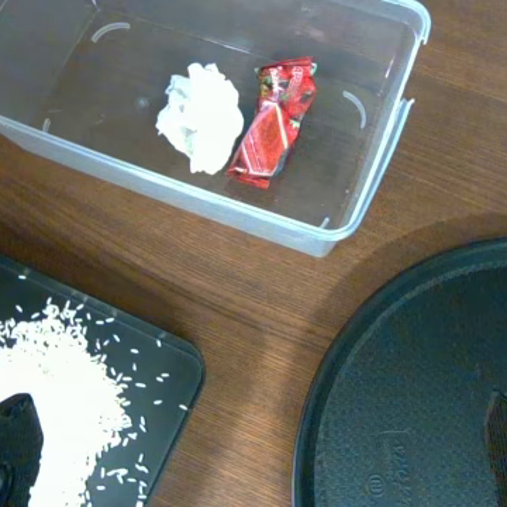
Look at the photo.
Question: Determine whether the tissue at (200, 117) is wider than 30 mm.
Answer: yes

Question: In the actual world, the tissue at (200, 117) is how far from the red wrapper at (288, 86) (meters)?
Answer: About 0.079 m apart.

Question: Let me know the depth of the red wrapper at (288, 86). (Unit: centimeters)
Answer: Depth: 38.4 cm.

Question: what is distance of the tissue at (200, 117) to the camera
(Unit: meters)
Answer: The depth is 0.368 m.

